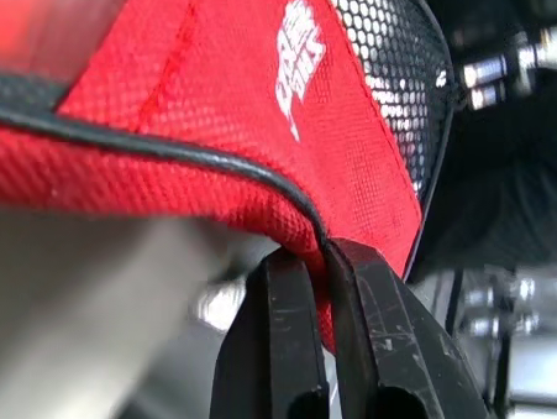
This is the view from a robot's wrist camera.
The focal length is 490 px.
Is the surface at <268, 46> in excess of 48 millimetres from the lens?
yes
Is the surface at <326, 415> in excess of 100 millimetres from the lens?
no
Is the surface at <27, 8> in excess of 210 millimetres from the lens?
no
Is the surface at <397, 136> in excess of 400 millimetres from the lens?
no
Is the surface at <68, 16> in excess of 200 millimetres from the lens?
no
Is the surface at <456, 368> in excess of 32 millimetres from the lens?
yes
